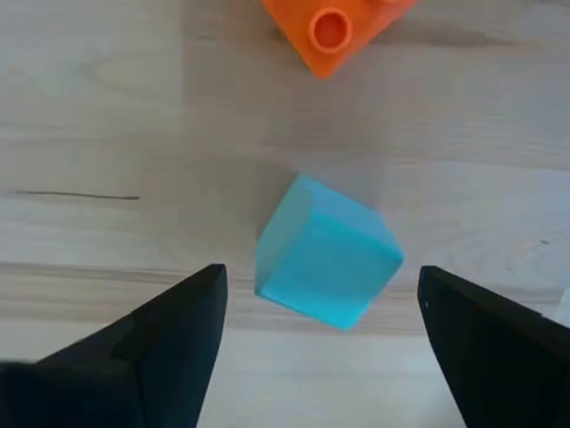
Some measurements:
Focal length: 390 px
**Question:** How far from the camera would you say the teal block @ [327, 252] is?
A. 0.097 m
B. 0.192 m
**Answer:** A

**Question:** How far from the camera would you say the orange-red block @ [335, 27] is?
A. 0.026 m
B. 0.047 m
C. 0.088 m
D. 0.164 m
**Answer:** C

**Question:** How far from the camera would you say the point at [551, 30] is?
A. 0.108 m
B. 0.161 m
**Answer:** A

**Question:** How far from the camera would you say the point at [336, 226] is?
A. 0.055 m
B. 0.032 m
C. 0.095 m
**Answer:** C

